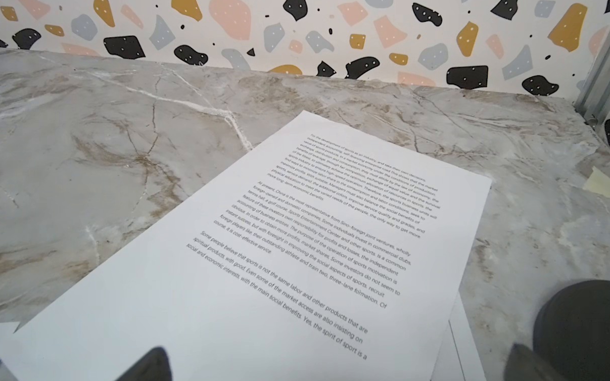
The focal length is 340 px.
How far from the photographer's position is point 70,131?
0.360 metres

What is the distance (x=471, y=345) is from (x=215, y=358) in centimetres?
14.5

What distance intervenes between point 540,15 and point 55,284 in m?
0.523

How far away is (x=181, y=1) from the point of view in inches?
18.05

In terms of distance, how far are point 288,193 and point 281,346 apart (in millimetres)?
120

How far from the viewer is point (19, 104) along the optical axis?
1.311 feet

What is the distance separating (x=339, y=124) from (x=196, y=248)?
0.622 ft

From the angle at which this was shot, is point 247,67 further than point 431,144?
Yes

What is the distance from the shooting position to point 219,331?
0.208 metres

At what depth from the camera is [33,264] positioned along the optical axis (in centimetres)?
24.6

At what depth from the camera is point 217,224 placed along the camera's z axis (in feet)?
0.877

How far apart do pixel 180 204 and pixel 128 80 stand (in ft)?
0.801

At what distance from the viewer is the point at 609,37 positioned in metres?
0.364

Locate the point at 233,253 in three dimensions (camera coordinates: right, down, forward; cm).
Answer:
(-4.8, 4.1, 24.7)

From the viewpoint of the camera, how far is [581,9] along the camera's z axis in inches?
14.08

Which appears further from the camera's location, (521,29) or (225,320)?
(521,29)

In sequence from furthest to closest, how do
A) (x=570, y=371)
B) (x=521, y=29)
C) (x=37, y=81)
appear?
(x=37, y=81)
(x=521, y=29)
(x=570, y=371)

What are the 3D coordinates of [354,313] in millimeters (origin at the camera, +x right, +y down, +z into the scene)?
(31, 70, 211)

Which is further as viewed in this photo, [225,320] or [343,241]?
[343,241]

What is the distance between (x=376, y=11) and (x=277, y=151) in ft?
0.737

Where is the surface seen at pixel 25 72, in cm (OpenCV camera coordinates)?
(-35.1, -14.3, 46.3)

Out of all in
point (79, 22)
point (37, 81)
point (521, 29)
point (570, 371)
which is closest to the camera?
point (570, 371)

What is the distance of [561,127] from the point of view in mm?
353
